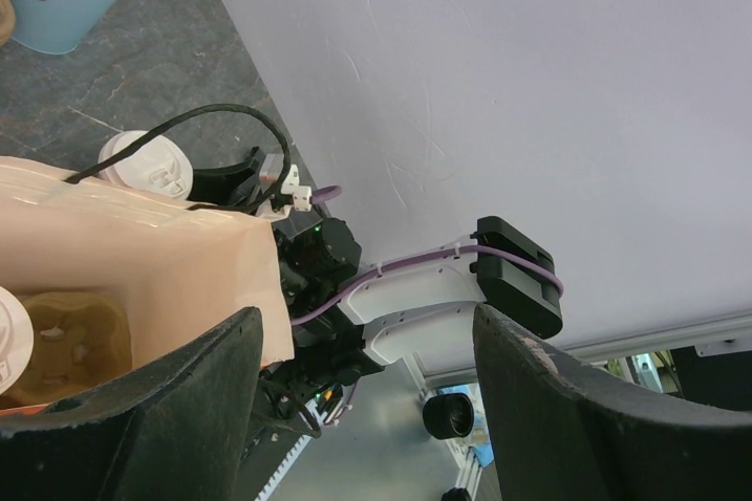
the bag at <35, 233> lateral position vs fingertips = 22cm to the left
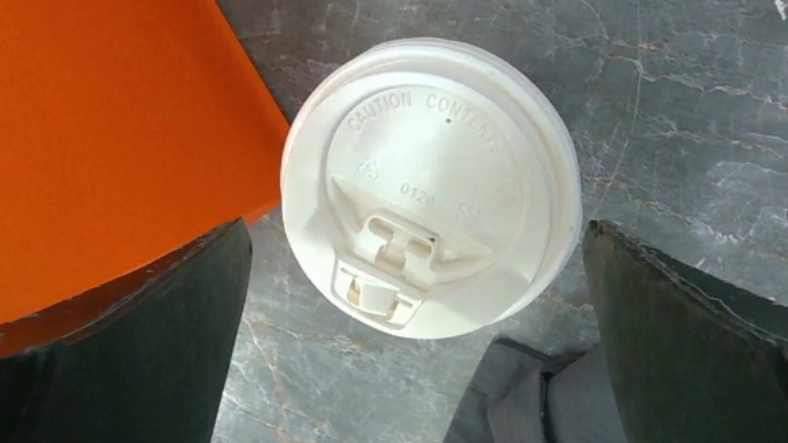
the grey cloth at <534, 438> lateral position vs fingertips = 5cm to the right
